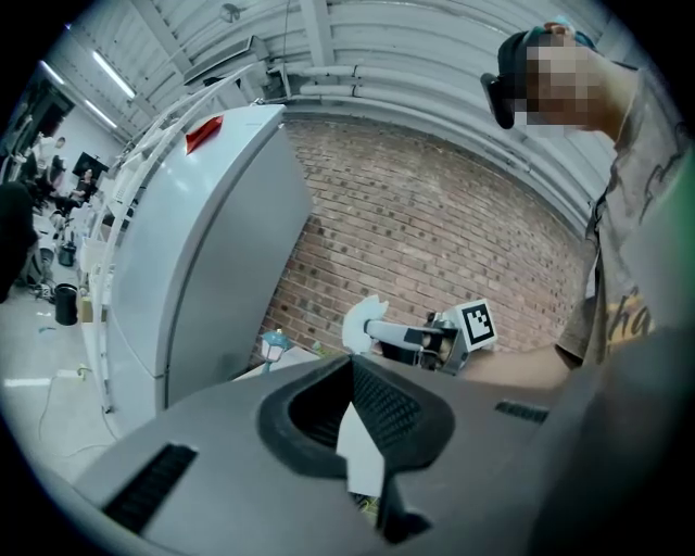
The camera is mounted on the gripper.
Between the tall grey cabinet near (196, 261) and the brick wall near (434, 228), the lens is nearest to the tall grey cabinet.
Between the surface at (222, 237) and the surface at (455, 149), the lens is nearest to the surface at (222, 237).
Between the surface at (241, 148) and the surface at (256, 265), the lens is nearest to the surface at (241, 148).
